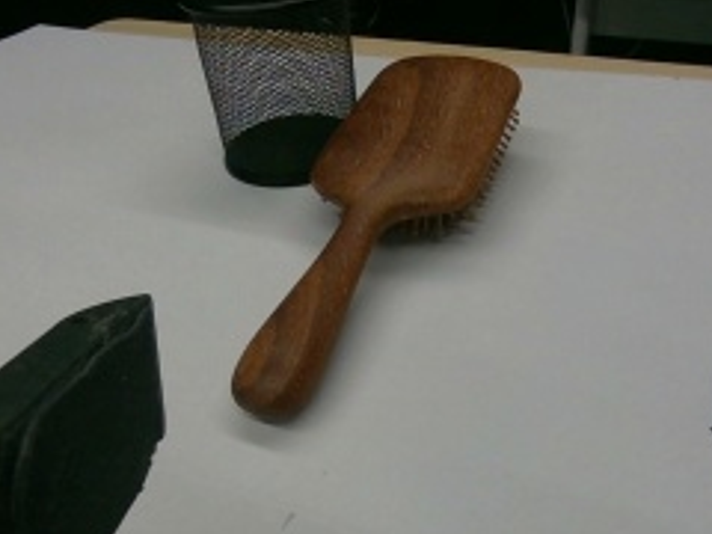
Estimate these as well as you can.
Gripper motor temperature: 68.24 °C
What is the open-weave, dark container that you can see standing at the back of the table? It is a mesh cup, like one used for holding pens.
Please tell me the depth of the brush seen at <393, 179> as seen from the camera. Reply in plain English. Close to 0.285 m.
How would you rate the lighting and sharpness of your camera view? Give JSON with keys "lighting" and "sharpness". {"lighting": "dim", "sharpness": "slightly soft"}
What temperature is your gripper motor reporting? My gripper motor is reporting 68.24 °C.
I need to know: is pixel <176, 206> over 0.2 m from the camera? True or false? True.
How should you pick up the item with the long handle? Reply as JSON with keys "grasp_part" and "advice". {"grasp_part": "handle", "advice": "Close your gripper across the narrow part of the handle and lift straight up, without knocking anything beside it."}
